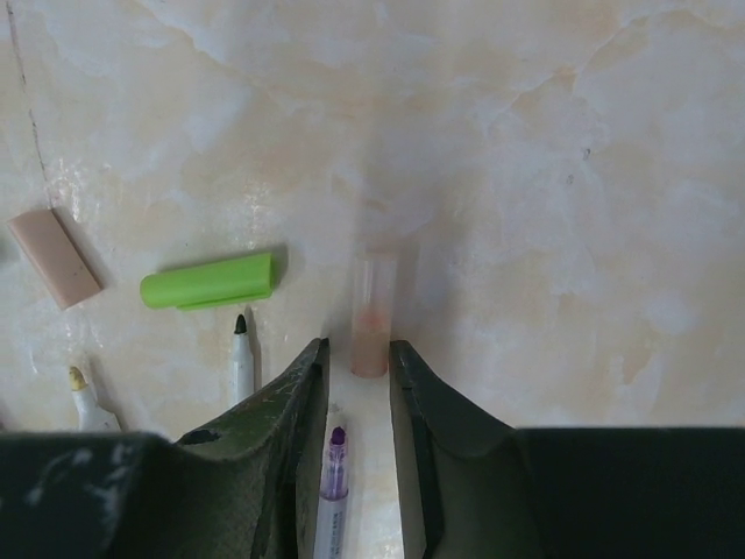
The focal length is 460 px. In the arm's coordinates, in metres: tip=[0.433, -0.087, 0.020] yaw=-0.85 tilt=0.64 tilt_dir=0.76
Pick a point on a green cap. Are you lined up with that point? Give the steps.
Green cap: pixel (210, 281)
Where the gripper would land if lowered straight down: (361, 345)
Gap right in the picture ≈ -0.045 m
Gap up in the picture ≈ 0.023 m
Picture right, in the arm's axes = (cos(yaw), sin(yaw)) = (cos(-0.85), sin(-0.85)) = (0.660, -0.751)
Picture up, in the arm's axes = (-sin(yaw), cos(yaw)) = (0.751, 0.660)
Move = gap right · picture right + gap up · picture up = -0.045 · (0.660, -0.751) + 0.023 · (0.751, 0.660) = (-0.012, 0.049) m
Target = tip + move = (0.433, -0.087) + (-0.012, 0.049) = (0.421, -0.038) m
Length of the move = √((-0.012)² + 0.049²) = 0.050 m
Lined up (within 0.02 m)? 0.050 ≥ 0.02, so no
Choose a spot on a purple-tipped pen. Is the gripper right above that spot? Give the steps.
Purple-tipped pen: pixel (334, 460)
Where the gripper would land if lowered straight down: (361, 345)
Gap right in the picture ≈ -0.009 m
Gap up in the picture ≈ -0.042 m
Picture right, in the arm's axes = (cos(yaw), sin(yaw)) = (cos(-0.85), sin(-0.85)) = (0.660, -0.751)
Picture up, in the arm's axes = (-sin(yaw), cos(yaw)) = (0.751, 0.660)
Move = gap right · picture right + gap up · picture up = -0.009 · (0.660, -0.751) + (-0.042) · (0.751, 0.660) = (-0.037, -0.021) m
Target = tip + move = (0.433, -0.087) + (-0.037, -0.021) = (0.396, -0.108) m
Length of the move = √((-0.037)² + (-0.021)²) = 0.043 m
Lined up (within 0.02 m)? 0.043 ≥ 0.02, so no
